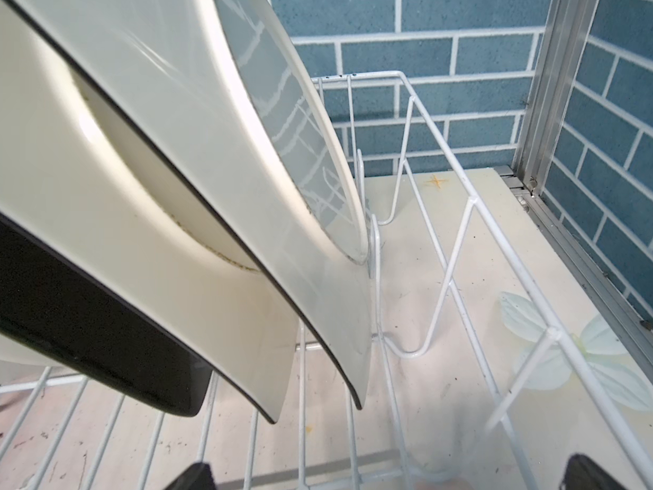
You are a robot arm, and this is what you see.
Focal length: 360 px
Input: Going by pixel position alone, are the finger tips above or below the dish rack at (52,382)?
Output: below
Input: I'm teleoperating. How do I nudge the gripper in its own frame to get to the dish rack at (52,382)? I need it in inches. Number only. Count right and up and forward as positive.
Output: [-8.6, -3.1, 4.5]
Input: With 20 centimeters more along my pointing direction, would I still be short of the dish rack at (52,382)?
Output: no
